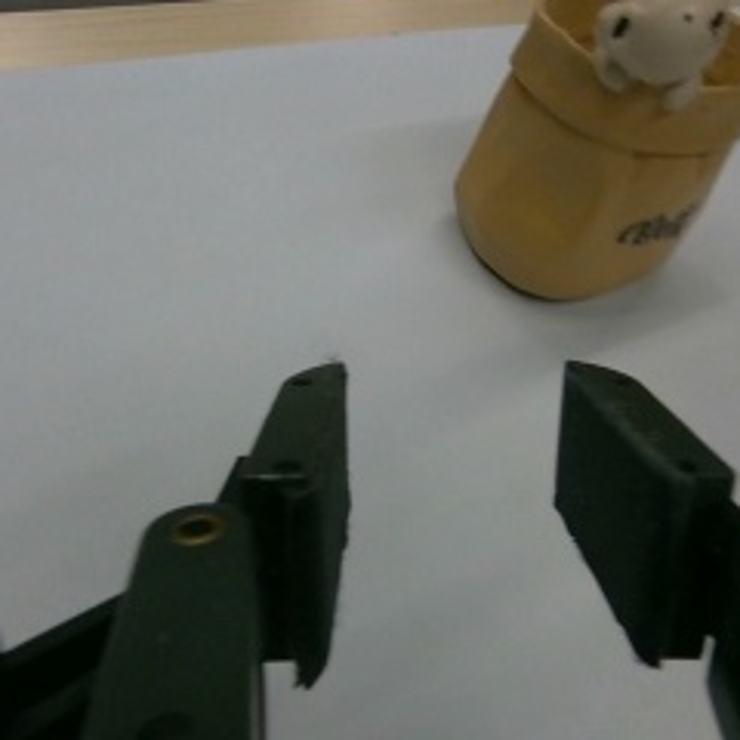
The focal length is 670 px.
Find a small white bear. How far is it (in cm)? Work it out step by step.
Location: (661, 38)
Edge pixels: (593, 55), (713, 55)
Size in pixels = 713 - 593 = 120 px
True size: about 2.9 cm
Distance = focal length * true size / size in pixels = 670 * 2.9 / 120 = 16.2 cm
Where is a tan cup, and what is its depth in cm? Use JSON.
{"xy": [590, 174], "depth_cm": 20.2}
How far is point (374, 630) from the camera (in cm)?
15.4
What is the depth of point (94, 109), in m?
0.270
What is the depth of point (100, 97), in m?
0.276
